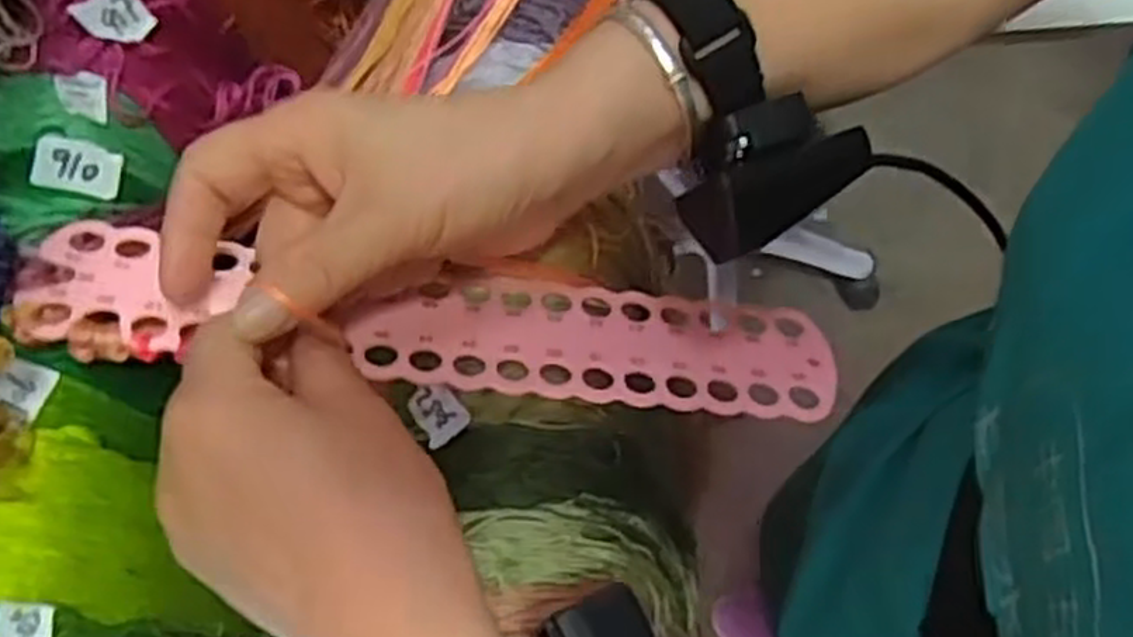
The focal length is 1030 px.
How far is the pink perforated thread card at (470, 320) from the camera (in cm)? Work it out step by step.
Edge pixels: (14, 284), (834, 357)
Real span ≈ 30.9 cm
Span in pixels = √((834 - 14)² + (357 - 284)²) = 823 px
Depth = focal length × real span / span in pixels = 1030 × 30.9 / 823 = 38.7 cm
